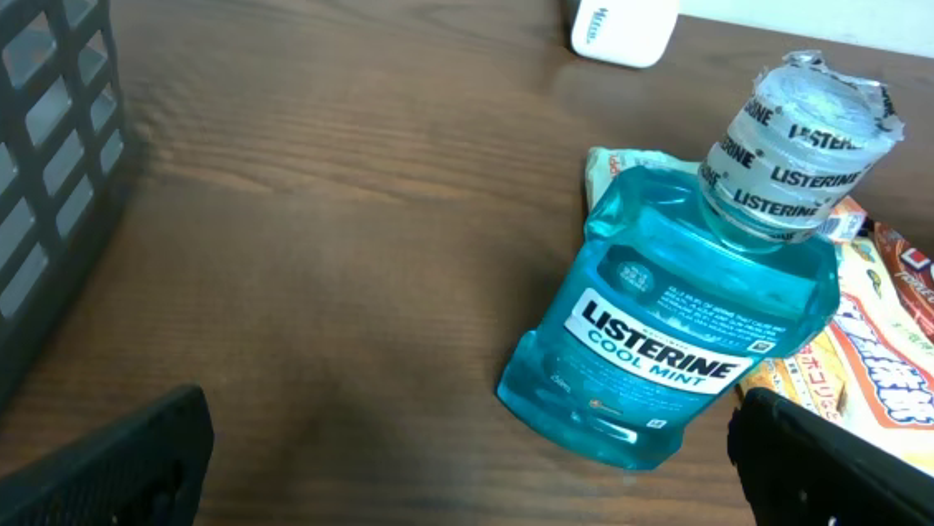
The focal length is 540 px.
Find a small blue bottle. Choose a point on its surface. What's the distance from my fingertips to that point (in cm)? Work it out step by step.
Where the fingertips would meet: pixel (461, 419), depth ≈ 9.5 cm
Small blue bottle: pixel (698, 295), depth ≈ 15.4 cm
Ahead = object depth − fingertip depth = 15.4 − 9.5 = 5.9 cm
Right of the fingertips ≈ 6.7 cm
Down from the fingertips ≈ -1.5 cm
Total distance = √(ahead² + right² + down²) = √(5.9² + 6.7² + (-1.5)²) = 9.1 cm
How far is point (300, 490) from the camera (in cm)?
20.1
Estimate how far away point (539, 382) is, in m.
0.220
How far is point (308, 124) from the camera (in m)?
0.348
